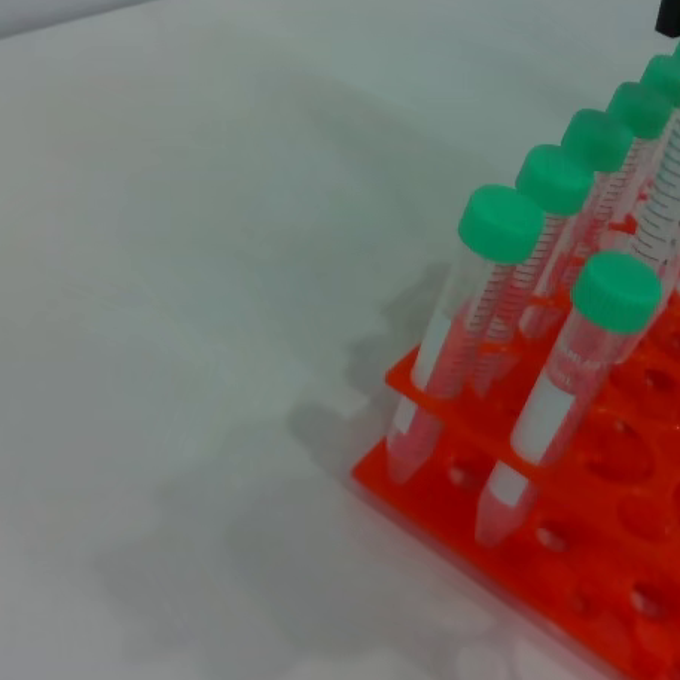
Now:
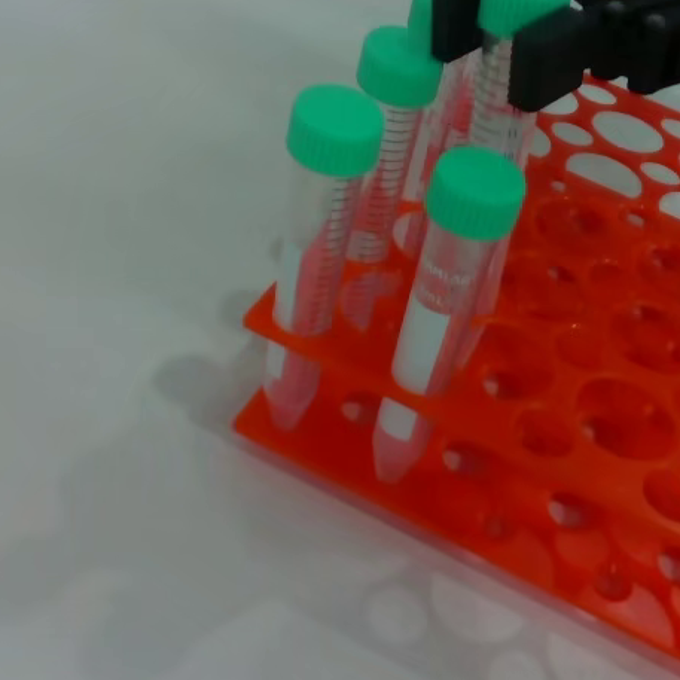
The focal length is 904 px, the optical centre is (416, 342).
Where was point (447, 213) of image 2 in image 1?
[591, 305]
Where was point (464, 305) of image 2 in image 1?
[589, 389]
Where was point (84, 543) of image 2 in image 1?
[214, 554]
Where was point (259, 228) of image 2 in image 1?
[387, 303]
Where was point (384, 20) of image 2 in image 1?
[512, 136]
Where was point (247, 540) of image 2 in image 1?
[354, 577]
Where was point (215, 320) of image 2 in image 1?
[341, 378]
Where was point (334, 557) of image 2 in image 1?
[429, 605]
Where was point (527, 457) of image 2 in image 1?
[626, 536]
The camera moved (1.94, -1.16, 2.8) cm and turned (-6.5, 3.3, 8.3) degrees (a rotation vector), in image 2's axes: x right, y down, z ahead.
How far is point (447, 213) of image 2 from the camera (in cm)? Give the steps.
In image 1: (591, 305)
Lens distortion: small
Corrected for the turn = (591, 305) rotated by (6.5, -3.3, -8.3) degrees = (525, 181)
Shift in x = 525 - 447 = 78 px
Pixels from centre = 525 - 416 = 109 px
Depth = (focal length · move right - pixels from centre · move ahead) / shift = (904 · 1.94 - 109 · 2.8) / 78 = (1753.76 - 305.2) / 78 = 1448.56 / 78 = 18.6 cm
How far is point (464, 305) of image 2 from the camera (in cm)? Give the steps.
In image 1: (589, 389)
Lens distortion: small
Corrected for the turn = (589, 389) rotated by (6.5, -3.3, -8.3) degrees = (533, 265)
Shift in x = 533 - 464 = 69 px
Pixels from centre = 533 - 416 = 117 px
Depth = (focal length · move right - pixels from centre · move ahead) / shift = (904 · 1.94 - 117 · 2.8) / 69 = (1753.76 - 327.6) / 69 = 1426.16 / 69 = 20.7 cm
